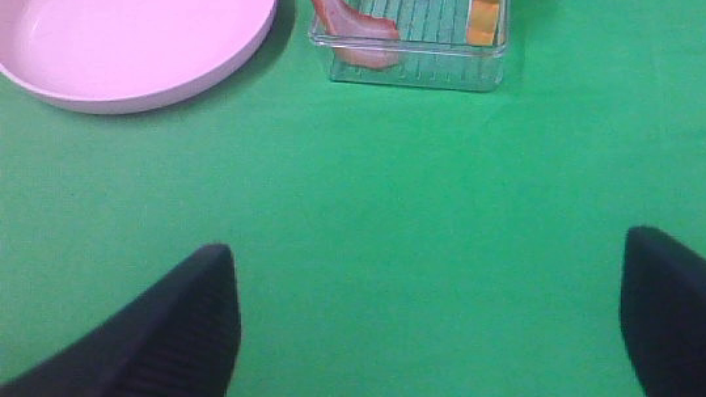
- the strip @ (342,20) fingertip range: 0.351 metres
